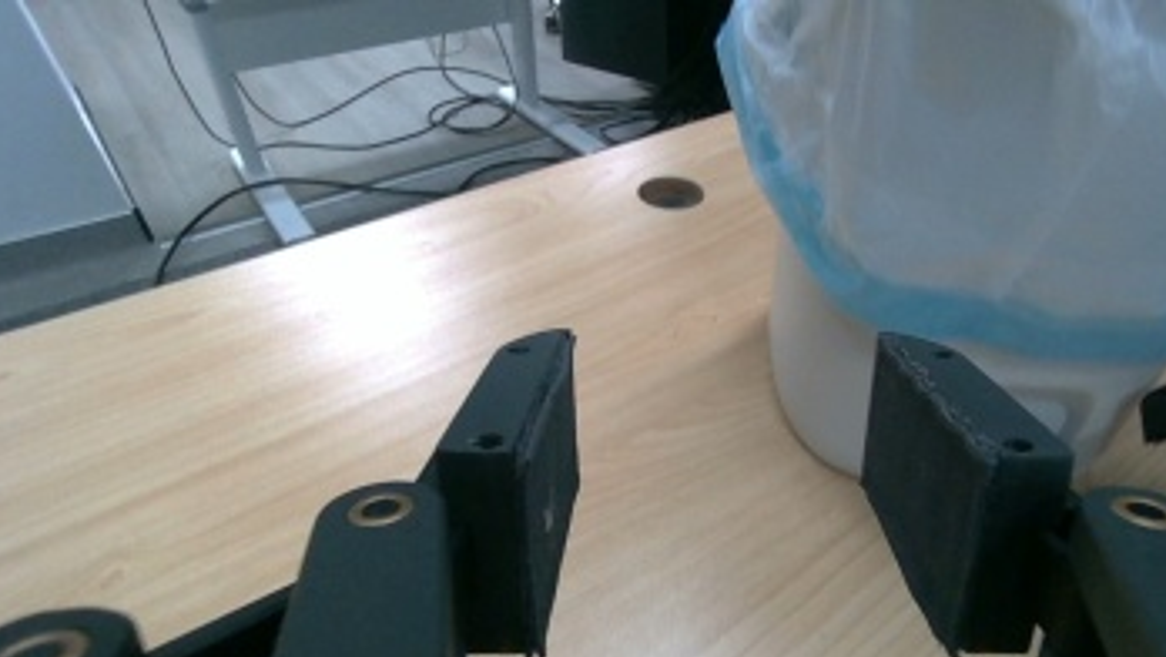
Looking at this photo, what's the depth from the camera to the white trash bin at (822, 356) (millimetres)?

314

